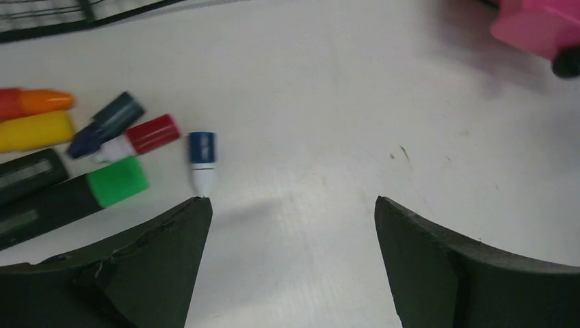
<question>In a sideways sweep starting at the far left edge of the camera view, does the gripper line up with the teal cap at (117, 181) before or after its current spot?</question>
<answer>before</answer>
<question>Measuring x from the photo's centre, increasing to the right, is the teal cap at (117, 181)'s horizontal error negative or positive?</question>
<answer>negative</answer>
